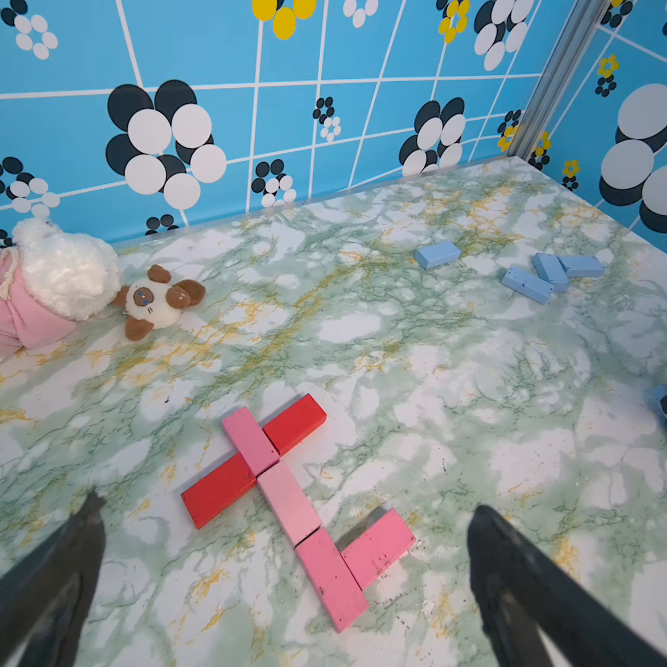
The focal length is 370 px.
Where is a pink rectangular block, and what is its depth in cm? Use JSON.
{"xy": [341, 596], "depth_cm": 29.1}
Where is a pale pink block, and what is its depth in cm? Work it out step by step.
Location: (245, 432)
Edge pixels: (232, 414), (268, 468)
Size in pixels = √((268 - 232)² + (468 - 414)²) = 65 px
Physical size ≈ 6.1 cm
Depth = focal length × physical size / size in pixels = 370 × 6.1 / 65 = 34.7 cm
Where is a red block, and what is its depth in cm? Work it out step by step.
Location: (297, 422)
Edge pixels: (272, 442), (318, 404)
Size in pixels = √((318 - 272)² + (442 - 404)²) = 60 px
Physical size ≈ 6.0 cm
Depth = focal length × physical size / size in pixels = 370 × 6.0 / 60 = 37.0 cm
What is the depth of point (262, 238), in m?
0.58
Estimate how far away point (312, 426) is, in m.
0.38
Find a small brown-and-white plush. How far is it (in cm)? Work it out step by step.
Location: (152, 299)
Edge pixels: (141, 279), (173, 323)
Size in pixels = √((173 - 141)² + (323 - 279)²) = 54 px
Physical size ≈ 6.7 cm
Depth = focal length × physical size / size in pixels = 370 × 6.7 / 54 = 45.9 cm
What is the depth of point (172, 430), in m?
0.38
